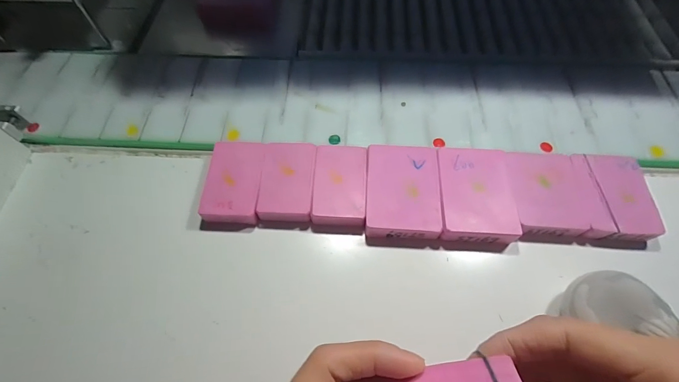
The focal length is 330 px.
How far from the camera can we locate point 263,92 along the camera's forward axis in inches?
13.07

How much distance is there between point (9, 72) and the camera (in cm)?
34.6

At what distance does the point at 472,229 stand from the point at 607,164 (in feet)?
0.446

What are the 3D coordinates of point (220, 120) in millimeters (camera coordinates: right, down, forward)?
(-113, -67, 316)

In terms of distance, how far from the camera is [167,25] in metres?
0.387

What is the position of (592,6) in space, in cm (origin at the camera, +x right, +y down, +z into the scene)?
(31.2, -22.8, 41.0)

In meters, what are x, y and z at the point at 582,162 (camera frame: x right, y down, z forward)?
(0.205, -0.024, 0.280)

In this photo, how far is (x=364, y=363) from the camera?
13.9cm

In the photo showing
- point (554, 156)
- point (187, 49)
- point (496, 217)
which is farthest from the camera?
point (187, 49)

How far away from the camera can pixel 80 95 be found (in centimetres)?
33.2

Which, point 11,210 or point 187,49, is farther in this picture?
point 187,49

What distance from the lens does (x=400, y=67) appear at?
0.352 m

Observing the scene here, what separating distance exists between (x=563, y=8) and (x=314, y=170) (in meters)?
0.380

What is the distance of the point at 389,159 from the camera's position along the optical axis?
28.0 centimetres

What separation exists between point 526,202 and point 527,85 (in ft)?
0.471

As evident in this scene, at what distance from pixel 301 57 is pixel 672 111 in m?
0.369

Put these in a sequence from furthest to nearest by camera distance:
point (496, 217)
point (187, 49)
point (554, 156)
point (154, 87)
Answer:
point (187, 49) → point (154, 87) → point (554, 156) → point (496, 217)

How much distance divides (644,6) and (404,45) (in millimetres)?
303

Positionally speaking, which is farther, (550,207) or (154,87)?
(154,87)

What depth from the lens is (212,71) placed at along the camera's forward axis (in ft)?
1.140

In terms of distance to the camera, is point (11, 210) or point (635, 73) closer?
point (11, 210)

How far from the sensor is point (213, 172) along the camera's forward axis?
27.5 cm

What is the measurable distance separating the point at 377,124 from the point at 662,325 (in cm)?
24.0
